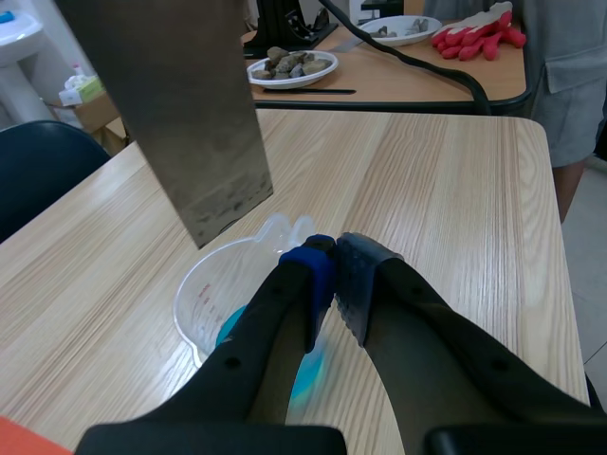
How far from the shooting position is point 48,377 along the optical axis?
0.993 ft

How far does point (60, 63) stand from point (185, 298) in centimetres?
237.5

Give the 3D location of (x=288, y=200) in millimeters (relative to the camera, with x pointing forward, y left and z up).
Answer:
(433, 20, 40)

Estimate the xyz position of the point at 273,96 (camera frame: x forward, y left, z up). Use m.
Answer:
(0.656, 0.058, 0.246)

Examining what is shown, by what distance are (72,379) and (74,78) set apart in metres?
2.12

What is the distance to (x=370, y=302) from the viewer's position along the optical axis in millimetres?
92

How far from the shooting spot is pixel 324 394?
26.0cm

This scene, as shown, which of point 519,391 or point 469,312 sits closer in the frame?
point 519,391

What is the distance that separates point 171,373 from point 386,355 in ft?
0.82

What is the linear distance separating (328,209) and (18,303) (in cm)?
33.1

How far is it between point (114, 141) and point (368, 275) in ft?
7.21

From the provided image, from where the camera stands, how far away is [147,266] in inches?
15.16

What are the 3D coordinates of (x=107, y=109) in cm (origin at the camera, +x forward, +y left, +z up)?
(190.6, 102.5, 65.0)

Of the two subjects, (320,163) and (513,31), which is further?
(513,31)

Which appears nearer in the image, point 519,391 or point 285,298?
point 519,391

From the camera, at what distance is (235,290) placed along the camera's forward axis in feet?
0.92

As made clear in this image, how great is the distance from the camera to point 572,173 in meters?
0.97

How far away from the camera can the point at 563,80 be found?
0.77 metres

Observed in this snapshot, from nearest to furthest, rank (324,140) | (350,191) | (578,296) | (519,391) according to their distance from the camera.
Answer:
(519,391), (350,191), (324,140), (578,296)

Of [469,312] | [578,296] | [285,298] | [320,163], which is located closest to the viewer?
[285,298]

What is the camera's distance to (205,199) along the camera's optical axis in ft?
0.50

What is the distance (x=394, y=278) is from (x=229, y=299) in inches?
8.42

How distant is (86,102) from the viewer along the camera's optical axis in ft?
6.05
